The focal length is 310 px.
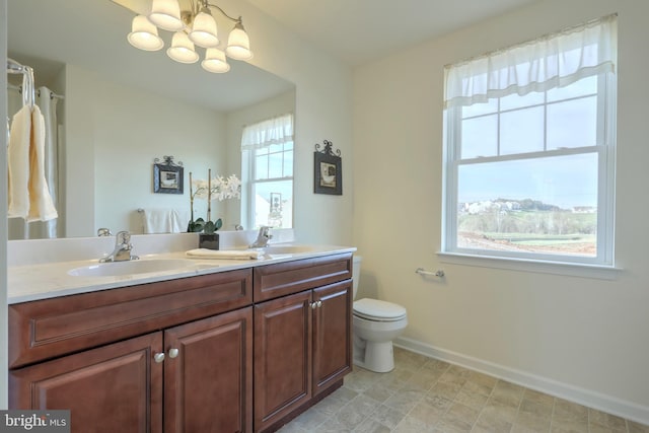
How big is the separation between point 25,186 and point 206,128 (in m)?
1.00

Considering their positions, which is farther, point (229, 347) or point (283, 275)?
point (283, 275)

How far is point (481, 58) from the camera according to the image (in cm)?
218

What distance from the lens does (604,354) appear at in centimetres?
179

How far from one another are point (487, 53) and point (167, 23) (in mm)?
2003

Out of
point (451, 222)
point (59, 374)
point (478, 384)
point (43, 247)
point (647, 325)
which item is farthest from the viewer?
point (451, 222)

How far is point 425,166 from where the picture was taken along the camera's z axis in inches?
97.0

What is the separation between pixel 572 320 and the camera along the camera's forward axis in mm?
1890

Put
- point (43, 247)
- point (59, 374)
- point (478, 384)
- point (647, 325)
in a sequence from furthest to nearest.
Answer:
point (478, 384), point (647, 325), point (43, 247), point (59, 374)

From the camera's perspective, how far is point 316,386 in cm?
172

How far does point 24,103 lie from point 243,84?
3.88ft

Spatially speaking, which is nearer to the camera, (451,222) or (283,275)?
(283,275)

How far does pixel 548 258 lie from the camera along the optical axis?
2010 mm

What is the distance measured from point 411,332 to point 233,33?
96.7 inches

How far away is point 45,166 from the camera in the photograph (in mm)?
1295

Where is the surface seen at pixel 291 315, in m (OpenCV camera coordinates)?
(-0.17, 0.50, 1.57)

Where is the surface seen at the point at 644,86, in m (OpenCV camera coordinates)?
(1.72, -0.70, 1.67)

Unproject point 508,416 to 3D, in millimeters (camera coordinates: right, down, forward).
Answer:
(1017, 1104, 1717)

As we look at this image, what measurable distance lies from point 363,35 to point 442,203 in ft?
4.63

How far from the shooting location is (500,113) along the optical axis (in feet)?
7.14

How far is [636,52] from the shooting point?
169cm

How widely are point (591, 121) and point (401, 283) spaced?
5.47ft

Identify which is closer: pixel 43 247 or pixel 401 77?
pixel 43 247
